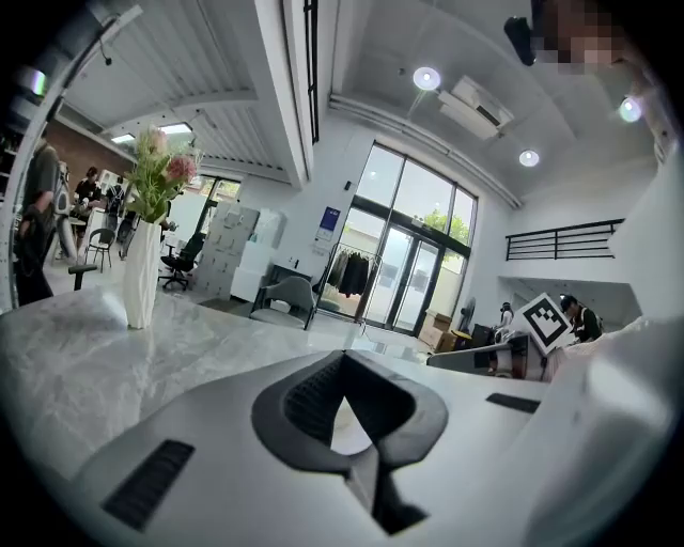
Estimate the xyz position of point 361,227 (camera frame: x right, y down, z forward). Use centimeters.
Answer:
(44.5, -103.5, 348.8)

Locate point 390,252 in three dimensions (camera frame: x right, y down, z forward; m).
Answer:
(1.135, -0.487, 3.646)

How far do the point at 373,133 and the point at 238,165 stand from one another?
10.788 ft

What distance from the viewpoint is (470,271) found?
144.83 inches

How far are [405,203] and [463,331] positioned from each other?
11.565 ft

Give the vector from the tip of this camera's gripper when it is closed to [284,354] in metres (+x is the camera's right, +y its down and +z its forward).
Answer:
(-0.155, 0.156, 0.272)

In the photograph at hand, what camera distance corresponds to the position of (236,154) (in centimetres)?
254.8

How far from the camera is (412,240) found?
3712 millimetres

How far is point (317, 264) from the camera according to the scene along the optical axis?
315.8 cm

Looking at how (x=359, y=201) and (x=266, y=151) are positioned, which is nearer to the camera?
(x=266, y=151)

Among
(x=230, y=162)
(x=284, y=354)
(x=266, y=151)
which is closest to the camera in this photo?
(x=284, y=354)

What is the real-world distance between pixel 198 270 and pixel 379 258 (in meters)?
3.733

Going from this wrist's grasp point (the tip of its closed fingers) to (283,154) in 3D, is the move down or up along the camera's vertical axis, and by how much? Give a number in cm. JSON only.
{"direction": "up", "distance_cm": 182.4}

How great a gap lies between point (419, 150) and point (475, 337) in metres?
4.890

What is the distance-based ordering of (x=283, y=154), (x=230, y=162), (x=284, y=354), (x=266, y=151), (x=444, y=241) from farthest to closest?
(x=444, y=241), (x=230, y=162), (x=266, y=151), (x=283, y=154), (x=284, y=354)

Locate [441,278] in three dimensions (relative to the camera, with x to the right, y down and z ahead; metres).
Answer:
(2.625, 0.123, 3.846)

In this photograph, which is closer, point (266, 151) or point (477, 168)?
point (266, 151)

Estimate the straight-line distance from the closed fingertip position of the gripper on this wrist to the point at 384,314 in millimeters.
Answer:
3833

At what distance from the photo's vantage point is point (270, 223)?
2.725 meters

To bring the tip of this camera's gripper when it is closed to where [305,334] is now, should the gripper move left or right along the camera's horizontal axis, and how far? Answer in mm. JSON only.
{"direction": "left", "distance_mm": 136}

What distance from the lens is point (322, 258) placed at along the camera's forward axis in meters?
3.166

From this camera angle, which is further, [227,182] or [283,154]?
[227,182]

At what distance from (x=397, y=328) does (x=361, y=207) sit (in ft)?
9.738

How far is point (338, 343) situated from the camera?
555 millimetres

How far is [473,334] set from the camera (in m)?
3.209

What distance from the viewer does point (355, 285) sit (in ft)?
9.651

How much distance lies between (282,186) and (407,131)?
10.561 ft
